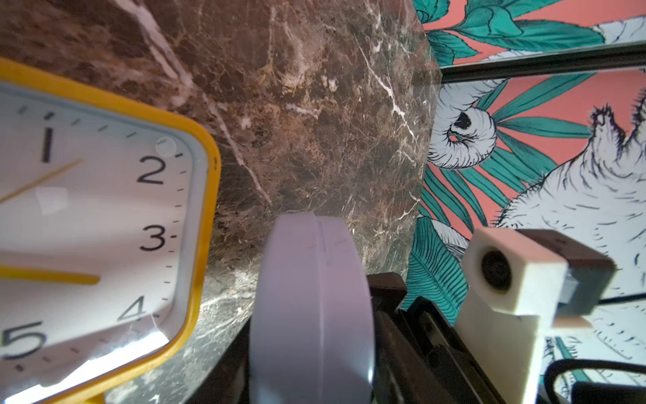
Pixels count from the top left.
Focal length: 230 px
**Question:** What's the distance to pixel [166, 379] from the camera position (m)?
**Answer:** 0.14m

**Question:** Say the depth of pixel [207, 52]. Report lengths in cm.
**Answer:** 13cm

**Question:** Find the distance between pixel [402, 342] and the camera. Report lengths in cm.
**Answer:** 8cm

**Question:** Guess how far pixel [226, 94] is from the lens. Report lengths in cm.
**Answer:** 14cm

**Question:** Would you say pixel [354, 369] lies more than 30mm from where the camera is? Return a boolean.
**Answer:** True

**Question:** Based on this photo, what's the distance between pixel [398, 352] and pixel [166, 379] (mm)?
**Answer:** 151mm

